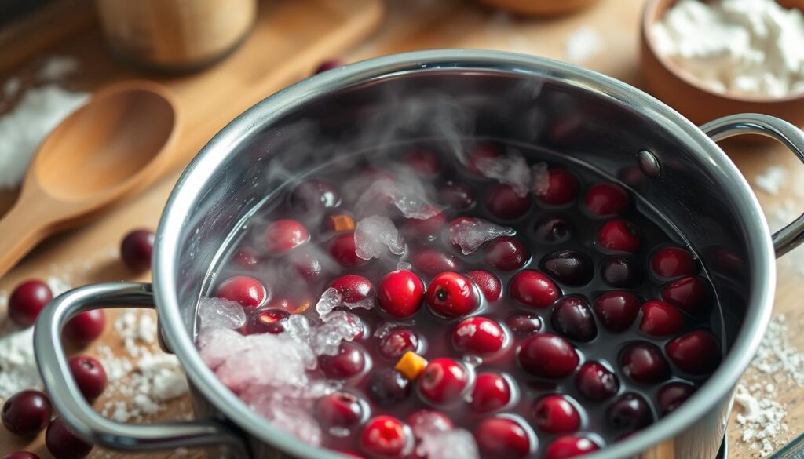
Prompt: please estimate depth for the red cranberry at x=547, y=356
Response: Estimated at 39.8 cm.

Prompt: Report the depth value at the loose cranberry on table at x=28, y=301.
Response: Maybe 46.4 cm.

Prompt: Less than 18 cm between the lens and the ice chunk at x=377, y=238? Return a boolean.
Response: false

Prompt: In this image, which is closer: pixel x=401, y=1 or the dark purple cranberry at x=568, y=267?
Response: The dark purple cranberry at x=568, y=267.

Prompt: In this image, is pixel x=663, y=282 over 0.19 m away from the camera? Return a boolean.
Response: true

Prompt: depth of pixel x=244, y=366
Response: It's roughly 39.0 cm from the lens.

